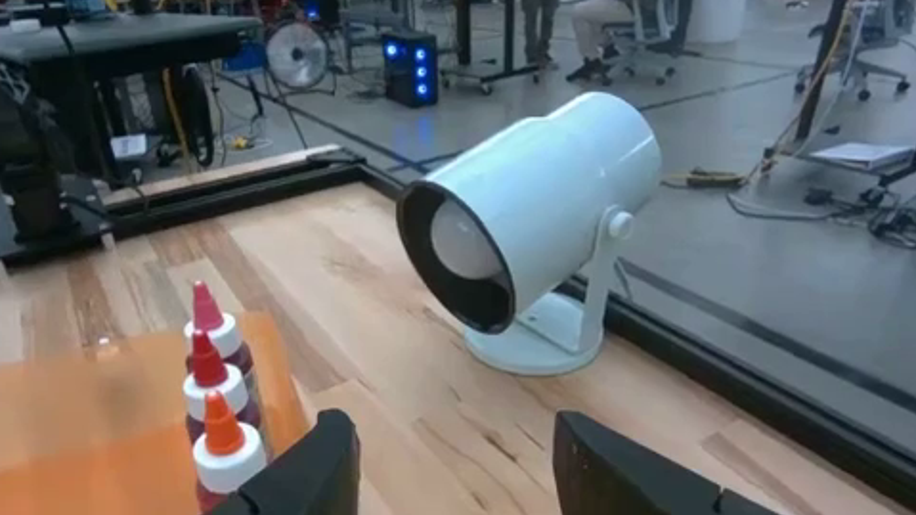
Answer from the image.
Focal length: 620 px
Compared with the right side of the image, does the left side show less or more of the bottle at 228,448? More
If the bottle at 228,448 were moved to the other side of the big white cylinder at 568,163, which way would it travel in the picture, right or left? Right
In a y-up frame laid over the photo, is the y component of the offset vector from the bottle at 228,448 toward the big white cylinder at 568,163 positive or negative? Positive
